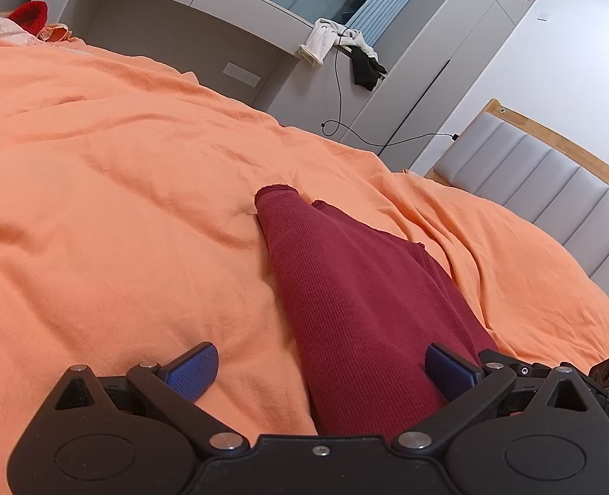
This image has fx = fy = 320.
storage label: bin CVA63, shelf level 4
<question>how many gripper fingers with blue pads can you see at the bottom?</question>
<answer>there are two gripper fingers with blue pads.</answer>
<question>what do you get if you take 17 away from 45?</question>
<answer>it's 28</answer>
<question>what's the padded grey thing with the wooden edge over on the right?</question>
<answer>it's the headboard of a bed.</answer>
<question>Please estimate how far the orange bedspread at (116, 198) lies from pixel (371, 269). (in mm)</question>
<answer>about 173 mm</answer>
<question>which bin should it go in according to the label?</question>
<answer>bin CVA63</answer>
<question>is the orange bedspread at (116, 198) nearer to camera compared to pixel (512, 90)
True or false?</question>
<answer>true</answer>
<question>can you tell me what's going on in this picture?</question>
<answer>a robot gripper is held over a bed with an orange cover and a dark red ribbed garment lying on it, with pale cabinets and a grey headboard behind.</answer>
